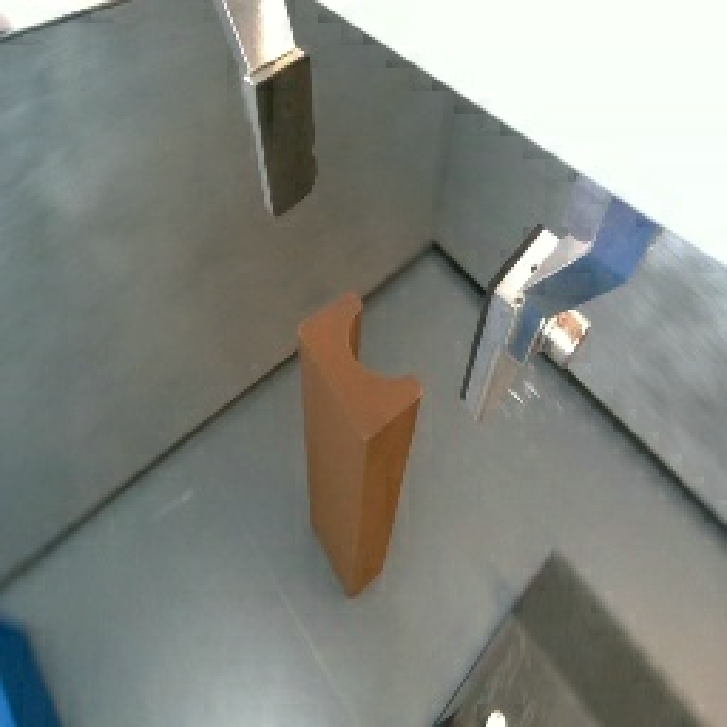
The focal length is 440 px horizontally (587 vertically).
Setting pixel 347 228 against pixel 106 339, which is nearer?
pixel 106 339

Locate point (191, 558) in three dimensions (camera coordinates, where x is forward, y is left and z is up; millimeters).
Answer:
(283, 105, -94)

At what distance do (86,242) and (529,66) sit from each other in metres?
0.283

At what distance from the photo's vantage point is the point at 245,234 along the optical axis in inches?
12.85

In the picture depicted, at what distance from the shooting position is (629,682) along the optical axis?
9.31 inches

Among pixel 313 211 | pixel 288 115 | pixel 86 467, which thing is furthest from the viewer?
pixel 313 211

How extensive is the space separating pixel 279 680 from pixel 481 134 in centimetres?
36.4

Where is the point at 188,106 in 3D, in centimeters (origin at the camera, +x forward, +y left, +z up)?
(30.2, 11.4, 13.2)

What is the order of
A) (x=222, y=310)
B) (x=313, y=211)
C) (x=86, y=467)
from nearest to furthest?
(x=86, y=467), (x=222, y=310), (x=313, y=211)

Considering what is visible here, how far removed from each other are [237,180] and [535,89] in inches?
10.97

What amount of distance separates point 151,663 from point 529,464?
10.52 inches

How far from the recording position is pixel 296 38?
337 mm

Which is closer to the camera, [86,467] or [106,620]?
[106,620]

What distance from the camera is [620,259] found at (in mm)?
89

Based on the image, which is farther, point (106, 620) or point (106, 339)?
point (106, 339)

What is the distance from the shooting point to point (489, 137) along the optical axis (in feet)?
1.300

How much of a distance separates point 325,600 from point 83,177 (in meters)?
0.248

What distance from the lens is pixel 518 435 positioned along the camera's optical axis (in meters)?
0.336

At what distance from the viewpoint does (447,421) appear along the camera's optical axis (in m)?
0.339

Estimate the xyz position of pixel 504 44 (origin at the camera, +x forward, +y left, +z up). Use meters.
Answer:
(0.078, -0.026, 0.042)

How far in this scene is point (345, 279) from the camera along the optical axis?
0.372 metres

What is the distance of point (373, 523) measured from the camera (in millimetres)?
218
